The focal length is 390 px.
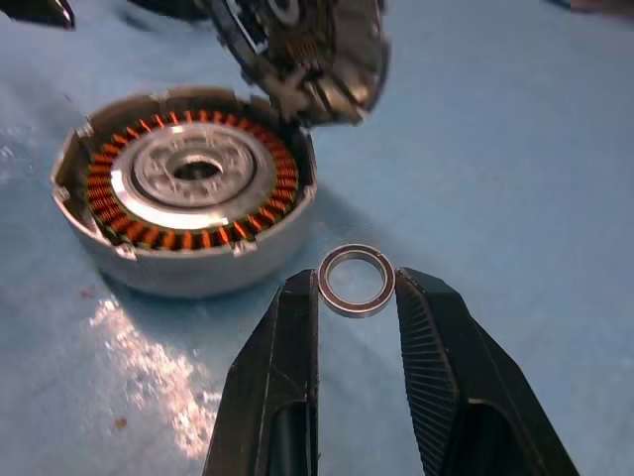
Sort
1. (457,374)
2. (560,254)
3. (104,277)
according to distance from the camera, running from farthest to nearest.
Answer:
1. (560,254)
2. (104,277)
3. (457,374)

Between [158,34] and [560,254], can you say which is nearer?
[560,254]

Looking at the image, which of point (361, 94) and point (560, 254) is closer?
point (361, 94)

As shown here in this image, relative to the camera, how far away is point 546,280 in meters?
0.177

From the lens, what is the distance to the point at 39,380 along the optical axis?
131 millimetres

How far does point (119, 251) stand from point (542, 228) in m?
0.193

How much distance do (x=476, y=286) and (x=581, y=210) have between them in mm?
89

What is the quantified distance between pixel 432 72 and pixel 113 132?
8.68 inches

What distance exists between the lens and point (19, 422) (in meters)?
0.123

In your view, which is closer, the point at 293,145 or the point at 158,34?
the point at 293,145

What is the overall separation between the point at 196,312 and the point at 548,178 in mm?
203

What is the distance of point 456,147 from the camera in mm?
231

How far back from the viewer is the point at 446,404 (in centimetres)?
6.5

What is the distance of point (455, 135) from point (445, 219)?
0.072 metres

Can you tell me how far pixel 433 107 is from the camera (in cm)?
25.4

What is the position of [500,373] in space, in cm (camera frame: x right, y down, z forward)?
(3.2, 2.3, 6.5)

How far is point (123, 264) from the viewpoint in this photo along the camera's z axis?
0.423 ft

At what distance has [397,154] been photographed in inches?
8.75

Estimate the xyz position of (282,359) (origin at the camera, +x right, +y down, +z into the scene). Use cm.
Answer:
(-0.5, 2.1, 6.8)

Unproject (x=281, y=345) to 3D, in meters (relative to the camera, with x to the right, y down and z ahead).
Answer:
(-0.005, 0.020, 0.071)

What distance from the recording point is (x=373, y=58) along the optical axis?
0.387 ft

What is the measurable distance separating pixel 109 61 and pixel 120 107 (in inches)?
4.41

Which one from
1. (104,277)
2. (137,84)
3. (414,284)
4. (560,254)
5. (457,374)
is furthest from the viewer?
(137,84)
